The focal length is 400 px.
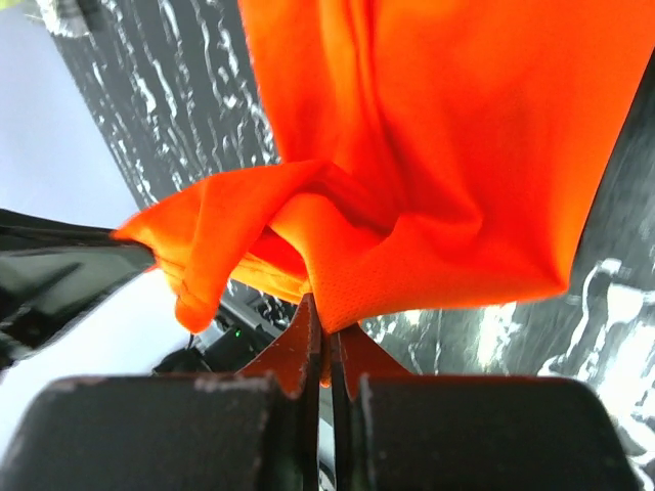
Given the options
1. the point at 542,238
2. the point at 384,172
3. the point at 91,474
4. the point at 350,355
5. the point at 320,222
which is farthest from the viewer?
the point at 384,172

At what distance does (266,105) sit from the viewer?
24.4cm

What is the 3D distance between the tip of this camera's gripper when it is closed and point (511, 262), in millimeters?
83

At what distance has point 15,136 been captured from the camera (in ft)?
1.831

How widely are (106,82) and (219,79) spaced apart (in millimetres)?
260

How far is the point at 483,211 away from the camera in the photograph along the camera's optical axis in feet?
0.596

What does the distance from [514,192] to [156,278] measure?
792mm

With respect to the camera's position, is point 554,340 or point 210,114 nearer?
point 554,340

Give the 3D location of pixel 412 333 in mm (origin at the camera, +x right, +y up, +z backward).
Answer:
(63, -65, -310)

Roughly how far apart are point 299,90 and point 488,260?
0.140m

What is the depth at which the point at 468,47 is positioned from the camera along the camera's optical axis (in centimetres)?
16.1

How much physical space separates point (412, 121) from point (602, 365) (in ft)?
0.516

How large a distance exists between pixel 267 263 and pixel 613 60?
144mm

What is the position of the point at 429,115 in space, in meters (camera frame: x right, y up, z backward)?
(0.045, 0.062, -0.183)

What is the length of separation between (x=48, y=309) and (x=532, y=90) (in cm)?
25.6

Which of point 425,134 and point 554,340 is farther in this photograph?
point 554,340

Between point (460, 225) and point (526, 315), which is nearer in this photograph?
point (460, 225)

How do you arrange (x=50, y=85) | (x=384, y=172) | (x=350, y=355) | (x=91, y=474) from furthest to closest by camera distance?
(x=50, y=85), (x=384, y=172), (x=350, y=355), (x=91, y=474)

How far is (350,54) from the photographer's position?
0.195 m

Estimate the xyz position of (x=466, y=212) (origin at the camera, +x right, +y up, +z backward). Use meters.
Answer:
(0.062, 0.017, -0.184)

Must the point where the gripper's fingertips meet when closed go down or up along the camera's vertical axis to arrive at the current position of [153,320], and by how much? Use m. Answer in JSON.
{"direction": "down", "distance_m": 0.133}

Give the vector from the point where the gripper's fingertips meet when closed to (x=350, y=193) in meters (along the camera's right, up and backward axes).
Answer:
(0.010, 0.045, -0.034)

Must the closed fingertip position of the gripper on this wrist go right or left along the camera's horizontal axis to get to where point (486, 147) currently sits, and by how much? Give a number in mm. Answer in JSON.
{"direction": "right", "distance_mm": 69}

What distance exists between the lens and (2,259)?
0.189 meters

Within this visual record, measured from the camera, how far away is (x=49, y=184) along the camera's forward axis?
60.8 centimetres

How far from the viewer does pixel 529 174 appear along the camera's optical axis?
166 mm

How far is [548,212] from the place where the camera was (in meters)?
0.166
